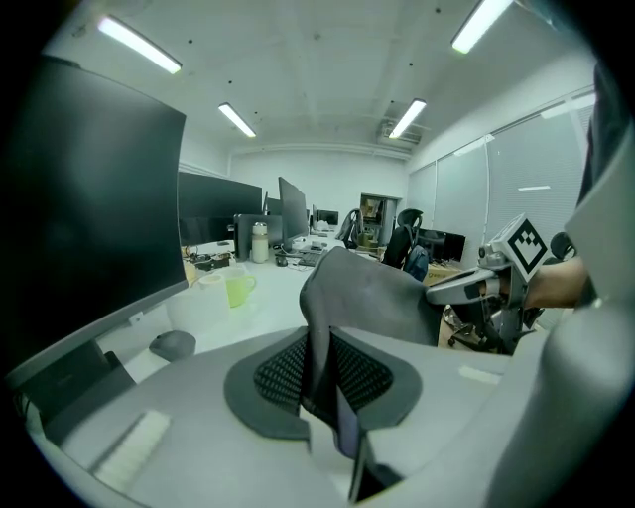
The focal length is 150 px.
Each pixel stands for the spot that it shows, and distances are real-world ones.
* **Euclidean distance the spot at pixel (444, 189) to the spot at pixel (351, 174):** 2.2 metres
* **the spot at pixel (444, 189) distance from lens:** 2.0 metres
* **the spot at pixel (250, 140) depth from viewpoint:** 3.3 metres
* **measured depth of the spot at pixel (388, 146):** 3.1 metres
